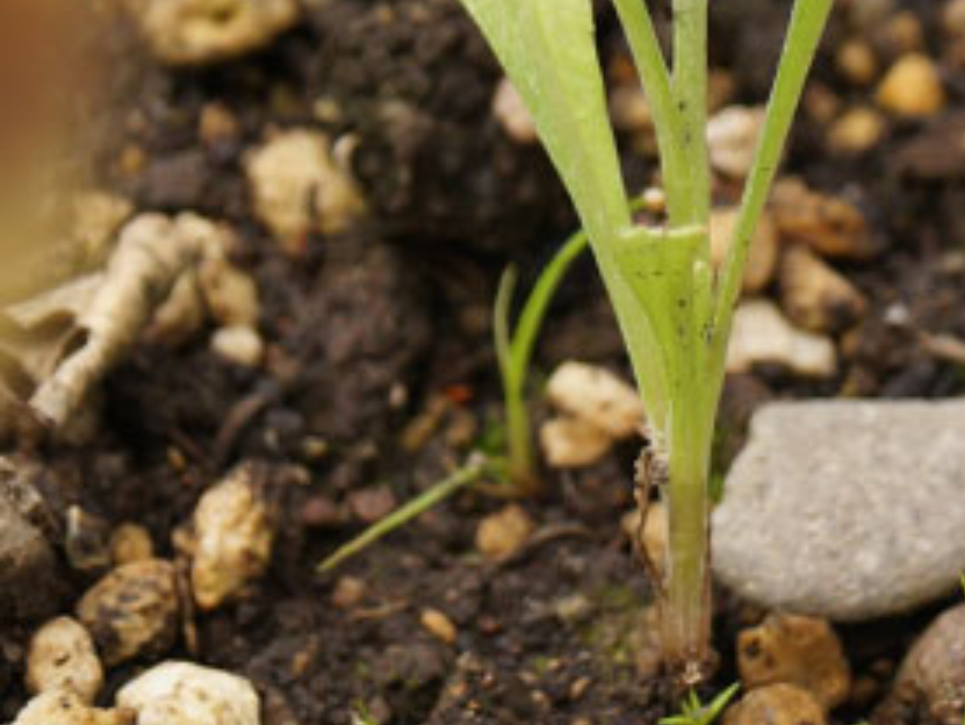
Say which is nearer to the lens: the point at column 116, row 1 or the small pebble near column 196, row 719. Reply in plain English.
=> the small pebble near column 196, row 719
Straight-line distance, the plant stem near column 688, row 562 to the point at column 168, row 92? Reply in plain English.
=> The distance is about 3.3 in.
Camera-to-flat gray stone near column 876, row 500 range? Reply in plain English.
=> 12.4 in, roughly.
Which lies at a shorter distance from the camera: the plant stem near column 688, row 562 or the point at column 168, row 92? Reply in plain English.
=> The plant stem near column 688, row 562, I think.
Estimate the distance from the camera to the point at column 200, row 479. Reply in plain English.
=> 12.8 in, roughly.
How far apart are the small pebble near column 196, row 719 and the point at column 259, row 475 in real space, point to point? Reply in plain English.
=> My estimate is 1.1 in.
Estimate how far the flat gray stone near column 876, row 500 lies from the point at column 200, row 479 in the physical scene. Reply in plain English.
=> About 2.5 in.
